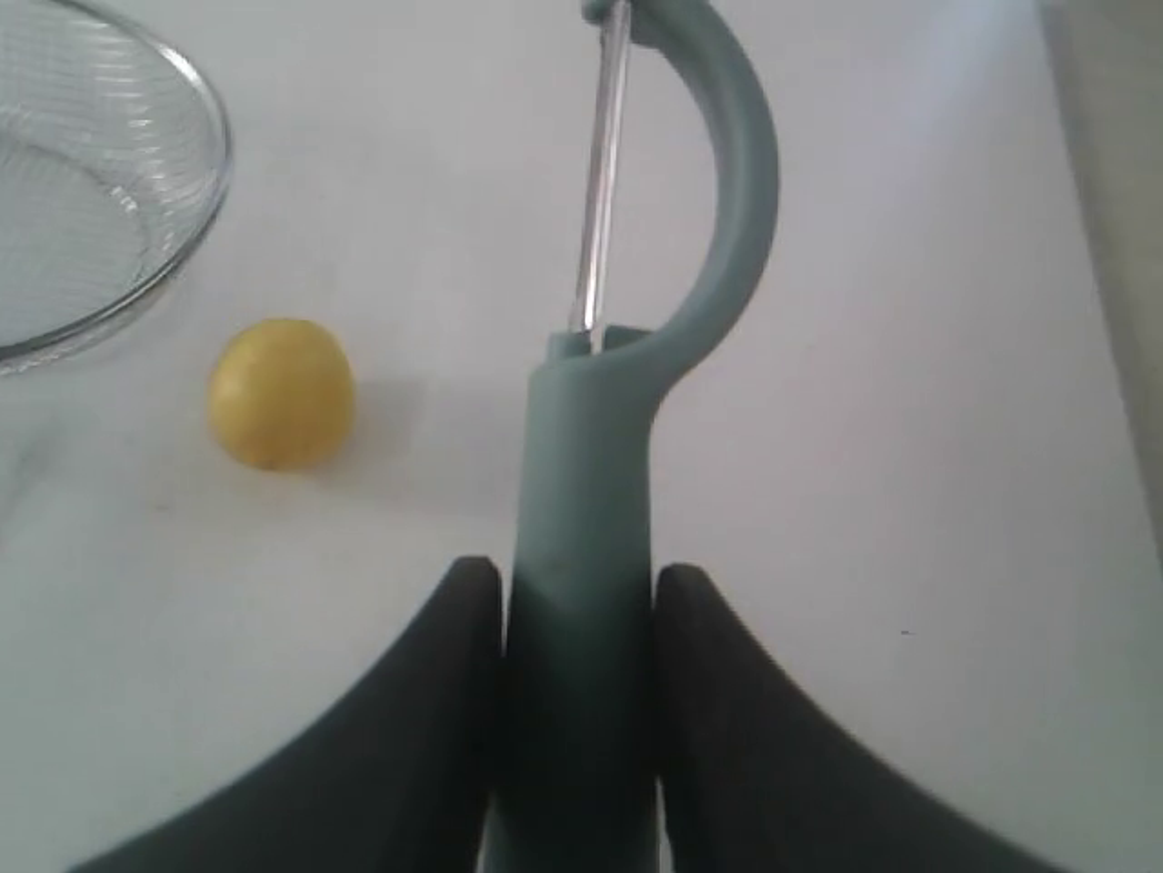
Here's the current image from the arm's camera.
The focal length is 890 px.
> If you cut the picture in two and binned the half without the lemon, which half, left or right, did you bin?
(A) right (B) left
(A) right
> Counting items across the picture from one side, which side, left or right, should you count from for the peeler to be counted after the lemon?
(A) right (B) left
(B) left
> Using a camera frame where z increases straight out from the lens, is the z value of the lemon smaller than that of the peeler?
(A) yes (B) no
(B) no
